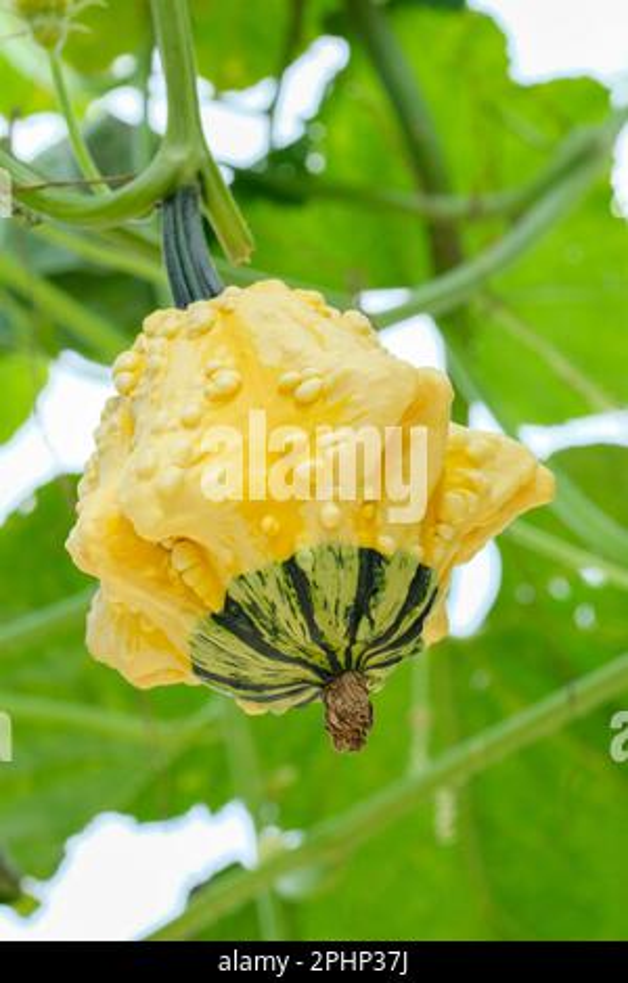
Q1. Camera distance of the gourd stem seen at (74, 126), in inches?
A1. It's roughly 27.9 inches from the lens.

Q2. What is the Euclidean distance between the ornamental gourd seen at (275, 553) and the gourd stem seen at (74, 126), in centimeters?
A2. Looks like 15.2 centimeters.

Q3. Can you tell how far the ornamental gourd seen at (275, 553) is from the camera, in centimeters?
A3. Maybe 61.6 centimeters.

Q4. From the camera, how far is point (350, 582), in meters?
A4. Roughly 0.622 meters from the viewpoint.

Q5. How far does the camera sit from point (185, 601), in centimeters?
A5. Its depth is about 62.8 centimeters.

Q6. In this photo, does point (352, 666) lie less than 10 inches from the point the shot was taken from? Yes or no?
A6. No

